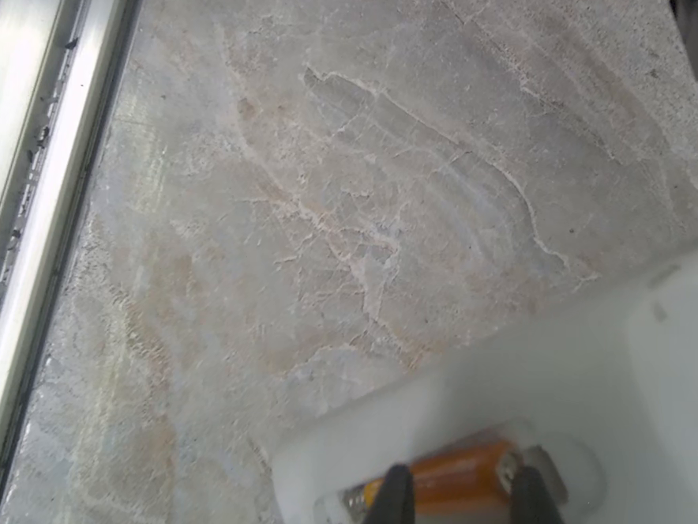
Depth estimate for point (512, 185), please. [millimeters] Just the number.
274
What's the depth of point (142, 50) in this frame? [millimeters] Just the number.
249
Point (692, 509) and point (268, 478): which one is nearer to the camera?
point (692, 509)
